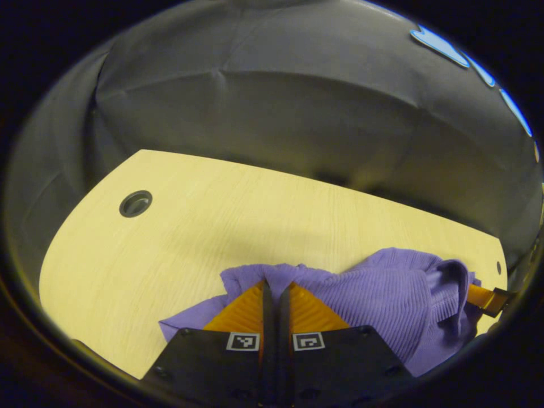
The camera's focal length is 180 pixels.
The distance from the camera to the bunched purple garment at (x=390, y=294) is 0.13 m.
Seen from the camera, the cloth-walled booth at (x=265, y=113) lies at a depth of 0.25 m.
Measured from the camera, the spot at (x=152, y=183) sits behind the spot at (x=233, y=273) by 0.11 m.
The z-distance from the camera to the spot at (x=273, y=86) is 0.21 m.
From where the picture was taken, the spot at (x=326, y=276) is about 0.15 m away.
The estimated depth of the spot at (x=268, y=343) from the camera is 0.06 m.
Of the spot at (x=158, y=129) and the spot at (x=271, y=338), the shallower in depth is the spot at (x=271, y=338).
As the crow flies, the cloth-walled booth at (x=265, y=113) to the spot at (x=152, y=183) is 0.23 m.
